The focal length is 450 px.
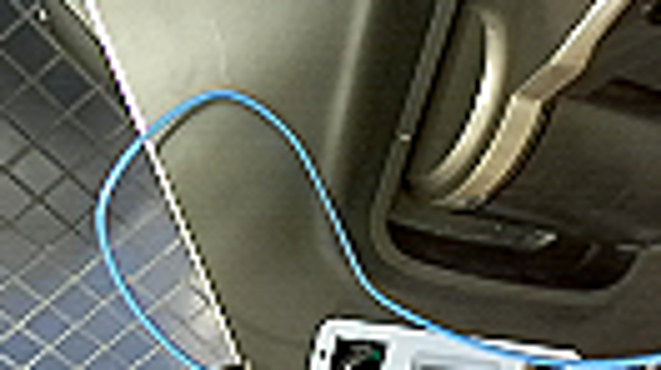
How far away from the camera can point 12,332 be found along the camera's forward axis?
597 mm

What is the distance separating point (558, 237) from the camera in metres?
0.392

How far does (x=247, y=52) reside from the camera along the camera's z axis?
10.80 inches

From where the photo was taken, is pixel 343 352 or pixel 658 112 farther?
pixel 343 352

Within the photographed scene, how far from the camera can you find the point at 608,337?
14.90 inches

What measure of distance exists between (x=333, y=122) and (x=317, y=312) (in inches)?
5.19

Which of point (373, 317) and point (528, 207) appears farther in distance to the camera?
point (373, 317)

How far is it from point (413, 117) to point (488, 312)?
0.173 meters

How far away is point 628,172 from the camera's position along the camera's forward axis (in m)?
0.239

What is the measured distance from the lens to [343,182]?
30.0cm

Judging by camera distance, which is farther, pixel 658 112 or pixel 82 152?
pixel 82 152

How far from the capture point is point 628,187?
244 millimetres

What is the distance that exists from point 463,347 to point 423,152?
0.168 meters

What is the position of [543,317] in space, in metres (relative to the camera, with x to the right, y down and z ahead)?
(0.169, 0.106, 0.357)

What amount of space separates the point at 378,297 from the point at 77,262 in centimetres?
48.7

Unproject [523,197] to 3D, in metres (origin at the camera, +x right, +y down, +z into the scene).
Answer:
(0.103, 0.007, 0.244)

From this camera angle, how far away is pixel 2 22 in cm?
51.3
